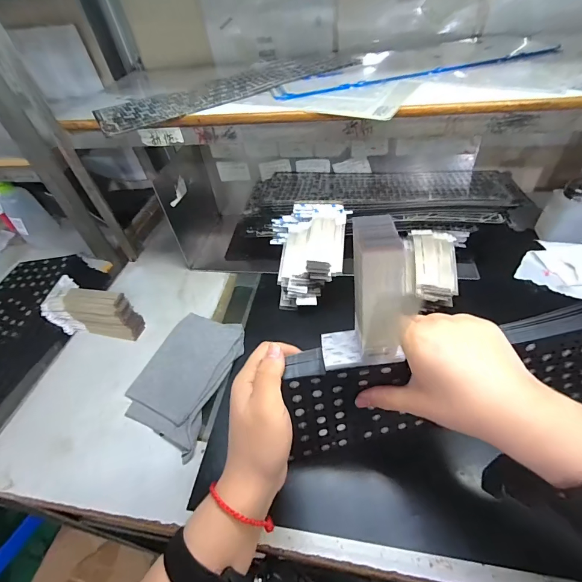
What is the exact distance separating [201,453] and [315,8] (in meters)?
0.677

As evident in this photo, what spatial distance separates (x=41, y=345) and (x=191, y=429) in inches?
11.58

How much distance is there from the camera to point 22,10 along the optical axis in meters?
0.588

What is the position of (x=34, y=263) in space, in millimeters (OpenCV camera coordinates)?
(-473, -51, 634)

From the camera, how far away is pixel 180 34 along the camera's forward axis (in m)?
0.616

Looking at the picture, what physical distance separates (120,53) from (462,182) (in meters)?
0.638

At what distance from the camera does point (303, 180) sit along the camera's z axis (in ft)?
1.974

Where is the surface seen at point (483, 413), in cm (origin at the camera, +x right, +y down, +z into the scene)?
(13.7, 8.7, 24.7)

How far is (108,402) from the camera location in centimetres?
43.8

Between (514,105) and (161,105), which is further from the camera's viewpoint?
(161,105)

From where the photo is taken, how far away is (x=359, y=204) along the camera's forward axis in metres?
0.511

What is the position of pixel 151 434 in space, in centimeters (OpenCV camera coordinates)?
(-16.2, 16.7, 40.5)

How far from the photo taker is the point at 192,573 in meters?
0.262

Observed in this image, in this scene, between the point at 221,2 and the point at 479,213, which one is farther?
the point at 221,2

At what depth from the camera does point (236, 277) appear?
59.1 cm

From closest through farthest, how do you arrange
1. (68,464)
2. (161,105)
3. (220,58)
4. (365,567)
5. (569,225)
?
(365,567), (68,464), (161,105), (569,225), (220,58)

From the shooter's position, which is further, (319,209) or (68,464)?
(319,209)

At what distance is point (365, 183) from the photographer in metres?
0.568

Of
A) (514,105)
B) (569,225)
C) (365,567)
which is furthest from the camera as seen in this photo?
(569,225)

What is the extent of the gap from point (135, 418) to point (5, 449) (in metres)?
0.150

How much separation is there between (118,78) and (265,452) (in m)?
0.699

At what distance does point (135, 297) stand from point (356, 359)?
0.421m

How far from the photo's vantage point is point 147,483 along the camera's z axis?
0.366 m
